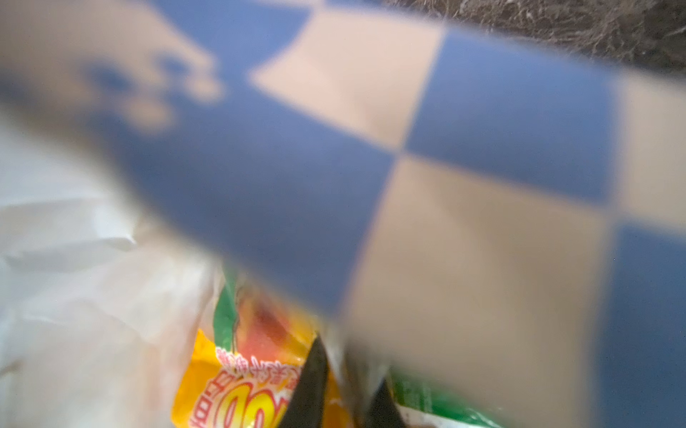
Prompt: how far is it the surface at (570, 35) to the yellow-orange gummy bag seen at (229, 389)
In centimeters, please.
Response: 35.0

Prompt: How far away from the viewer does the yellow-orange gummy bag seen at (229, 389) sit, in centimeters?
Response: 11.8

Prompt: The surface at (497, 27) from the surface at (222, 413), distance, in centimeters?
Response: 33.5

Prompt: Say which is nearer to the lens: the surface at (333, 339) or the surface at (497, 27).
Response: surface at (333, 339)

